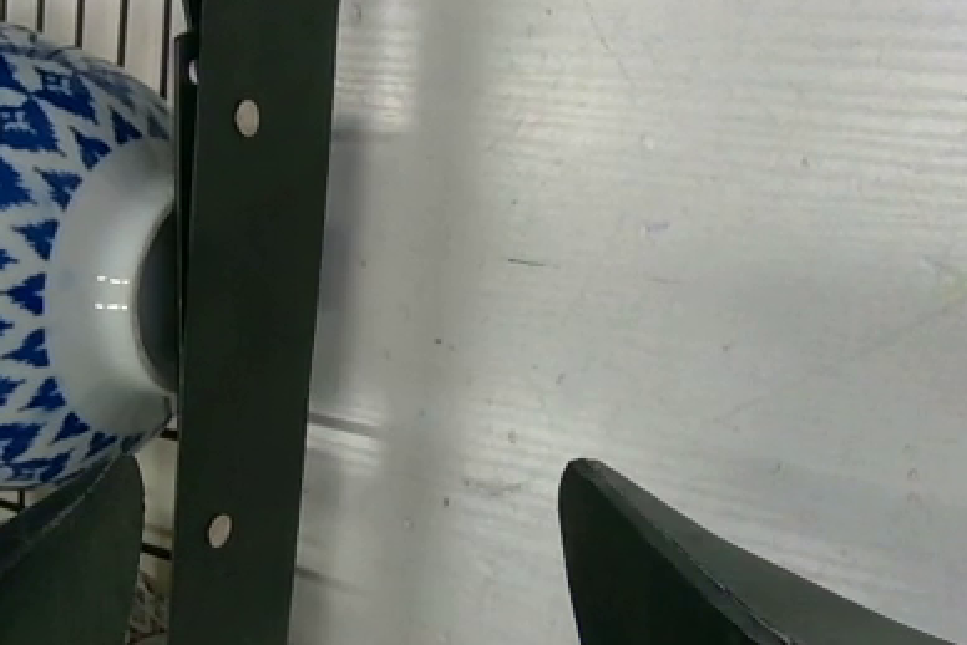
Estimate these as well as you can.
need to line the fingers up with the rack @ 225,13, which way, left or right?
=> Easy: left.
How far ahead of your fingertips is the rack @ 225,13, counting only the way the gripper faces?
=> Looks like 0.064 m.
